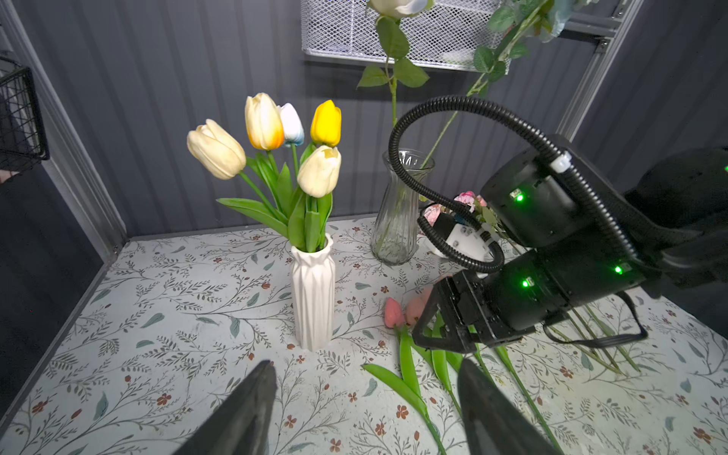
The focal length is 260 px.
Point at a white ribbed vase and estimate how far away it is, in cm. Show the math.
Position in the image: (312, 266)
Edge pixels: (292, 292), (334, 292)
Size in the image = 334 - 292 = 42 px
Real size ≈ 5.4 cm
Distance from the camera = focal length × real size / size in the image = 260 × 5.4 / 42 = 33.4 cm
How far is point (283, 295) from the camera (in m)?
0.472
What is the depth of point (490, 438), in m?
0.073
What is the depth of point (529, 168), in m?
0.180
